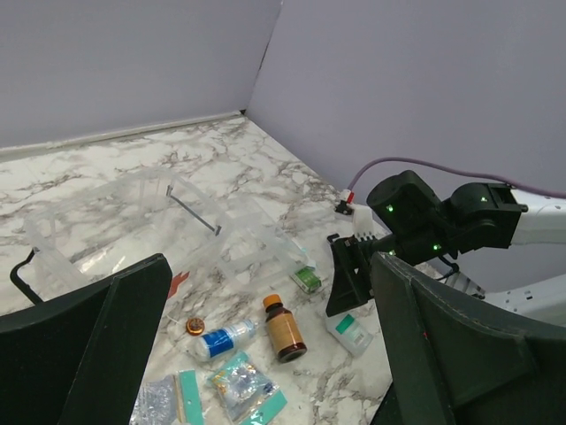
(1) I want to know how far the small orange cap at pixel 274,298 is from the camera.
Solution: about 55.3 centimeters
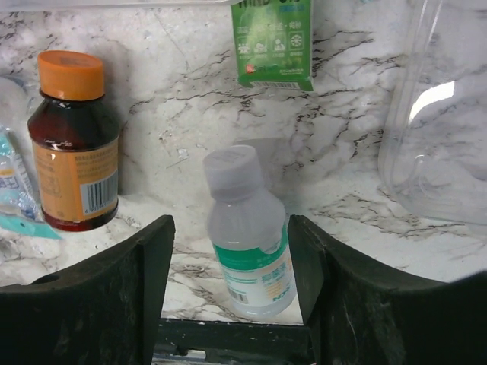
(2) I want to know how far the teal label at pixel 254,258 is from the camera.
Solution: about 14.7 centimeters
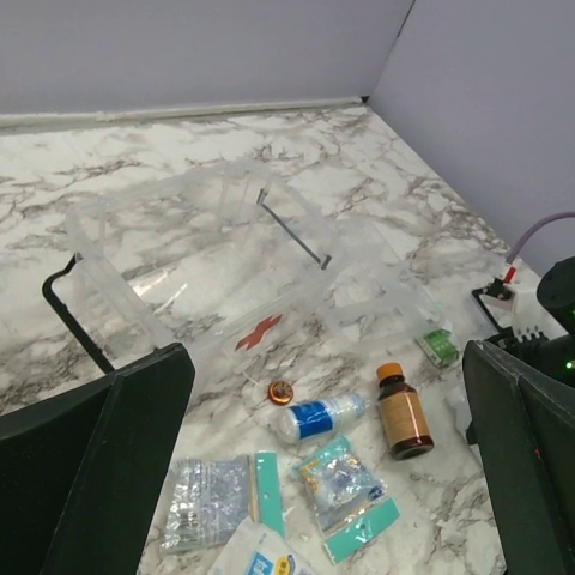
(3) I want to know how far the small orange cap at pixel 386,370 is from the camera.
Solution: about 52.1 centimeters
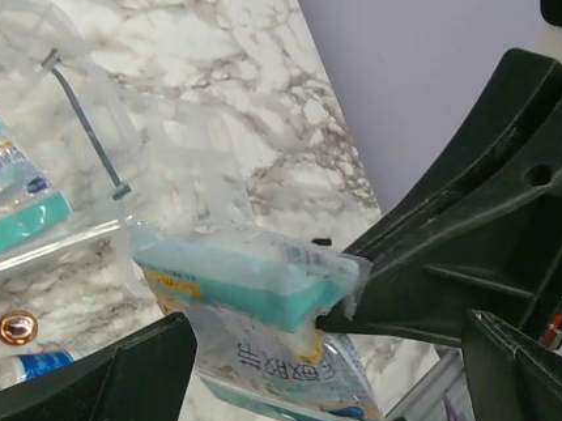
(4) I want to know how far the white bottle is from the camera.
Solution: about 35.4 centimeters
